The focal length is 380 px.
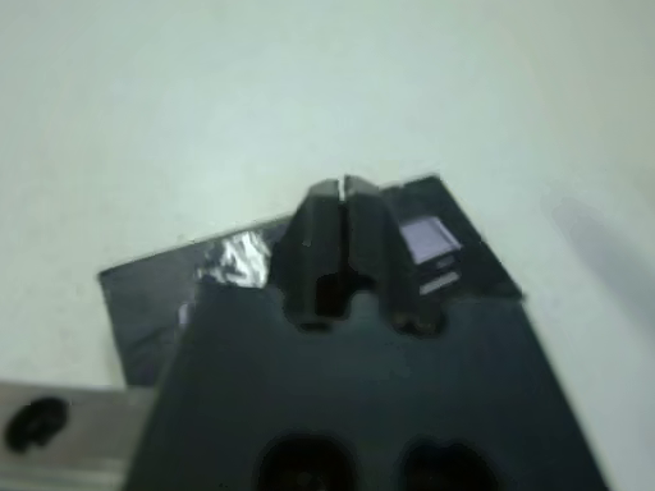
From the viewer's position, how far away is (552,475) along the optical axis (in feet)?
0.134

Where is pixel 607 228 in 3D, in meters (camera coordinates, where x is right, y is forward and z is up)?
(0.148, 0.195, 0.009)

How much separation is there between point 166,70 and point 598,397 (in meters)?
0.224

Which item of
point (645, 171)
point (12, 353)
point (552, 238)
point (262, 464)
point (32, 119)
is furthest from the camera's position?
point (645, 171)

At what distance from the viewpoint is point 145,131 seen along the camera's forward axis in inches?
5.87

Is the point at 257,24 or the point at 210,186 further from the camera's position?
the point at 257,24

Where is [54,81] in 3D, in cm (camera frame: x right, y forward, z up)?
(-10.9, 14.9, 6.6)

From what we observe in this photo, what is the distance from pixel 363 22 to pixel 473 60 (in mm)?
77

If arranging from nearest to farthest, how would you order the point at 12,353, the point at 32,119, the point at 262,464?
the point at 262,464 < the point at 12,353 < the point at 32,119

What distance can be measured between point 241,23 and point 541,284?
0.649 ft

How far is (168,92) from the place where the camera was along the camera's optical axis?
0.529 ft

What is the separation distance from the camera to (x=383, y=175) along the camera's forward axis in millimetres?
171

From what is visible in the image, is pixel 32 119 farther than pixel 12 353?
Yes

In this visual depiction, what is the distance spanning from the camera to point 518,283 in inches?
6.36

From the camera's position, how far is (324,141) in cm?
17.1

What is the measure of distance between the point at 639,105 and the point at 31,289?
0.379 meters

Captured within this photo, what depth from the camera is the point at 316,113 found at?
179 mm

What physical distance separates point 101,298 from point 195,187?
0.162 feet

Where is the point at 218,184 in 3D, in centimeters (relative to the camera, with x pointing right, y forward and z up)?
(-4.2, 14.6, 2.4)

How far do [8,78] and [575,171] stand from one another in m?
0.275

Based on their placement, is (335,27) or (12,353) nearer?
(12,353)

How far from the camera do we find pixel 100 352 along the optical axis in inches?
4.33

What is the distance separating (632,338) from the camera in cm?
16.4
